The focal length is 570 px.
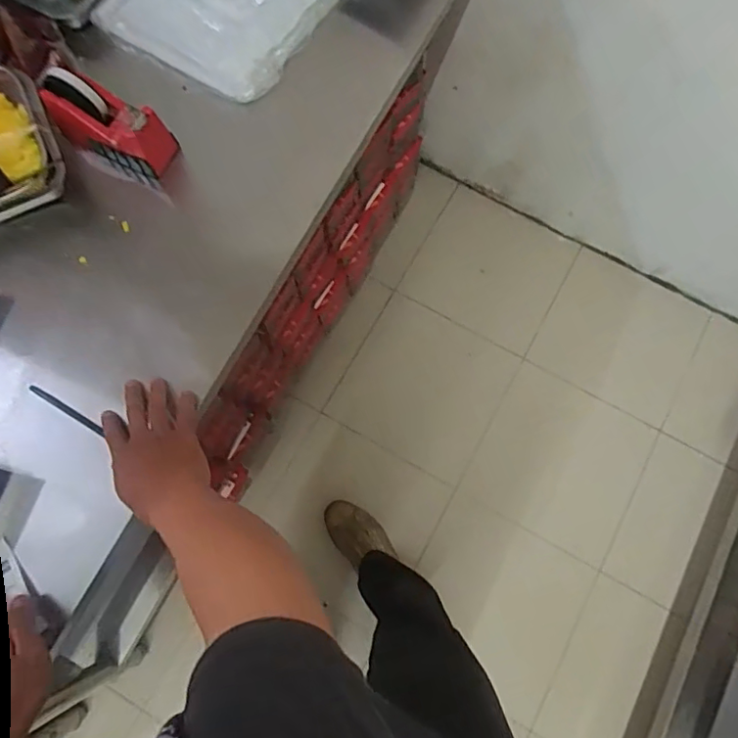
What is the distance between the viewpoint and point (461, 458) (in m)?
1.539

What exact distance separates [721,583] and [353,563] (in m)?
0.844

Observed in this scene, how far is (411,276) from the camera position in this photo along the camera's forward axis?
1.663 metres

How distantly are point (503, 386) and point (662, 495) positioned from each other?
1.580ft

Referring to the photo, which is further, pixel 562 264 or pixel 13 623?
pixel 562 264

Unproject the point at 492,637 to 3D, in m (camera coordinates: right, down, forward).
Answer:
(0.314, 0.682, 1.454)

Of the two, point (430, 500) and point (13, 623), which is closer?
point (13, 623)

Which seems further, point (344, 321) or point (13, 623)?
point (344, 321)

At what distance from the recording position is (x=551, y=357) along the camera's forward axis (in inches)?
59.37

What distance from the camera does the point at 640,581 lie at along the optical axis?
4.624 ft

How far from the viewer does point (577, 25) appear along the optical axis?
46.06 inches

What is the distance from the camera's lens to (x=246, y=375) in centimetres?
108.7

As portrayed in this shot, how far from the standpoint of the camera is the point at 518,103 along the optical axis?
1.384 metres

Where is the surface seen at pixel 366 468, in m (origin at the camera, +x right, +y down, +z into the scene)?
(-0.007, 0.268, 1.545)

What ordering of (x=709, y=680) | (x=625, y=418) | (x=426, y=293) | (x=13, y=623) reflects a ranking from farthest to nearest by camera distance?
(x=426, y=293), (x=625, y=418), (x=709, y=680), (x=13, y=623)

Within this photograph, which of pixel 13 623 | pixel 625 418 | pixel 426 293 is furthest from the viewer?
pixel 426 293

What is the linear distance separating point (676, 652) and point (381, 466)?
0.809 metres

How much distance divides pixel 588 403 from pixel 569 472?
0.609ft

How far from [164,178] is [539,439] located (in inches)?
43.53

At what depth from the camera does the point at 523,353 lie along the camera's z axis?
1488 millimetres

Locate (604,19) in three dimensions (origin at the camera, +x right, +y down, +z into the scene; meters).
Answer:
(0.455, -0.676, 1.106)

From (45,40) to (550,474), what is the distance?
54.33 inches

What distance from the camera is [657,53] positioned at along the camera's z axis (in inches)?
42.87
